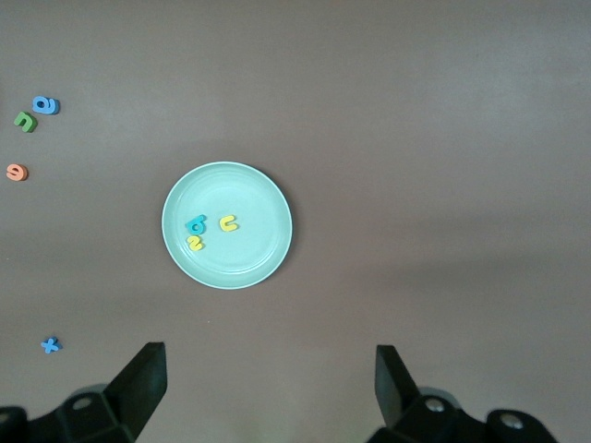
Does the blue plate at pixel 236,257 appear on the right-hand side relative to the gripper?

No

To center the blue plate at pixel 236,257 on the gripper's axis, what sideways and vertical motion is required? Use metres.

Move 0.08 metres to the left and 0.04 metres down.

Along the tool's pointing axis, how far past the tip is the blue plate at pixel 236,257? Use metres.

0.41 metres in the pointing direction.

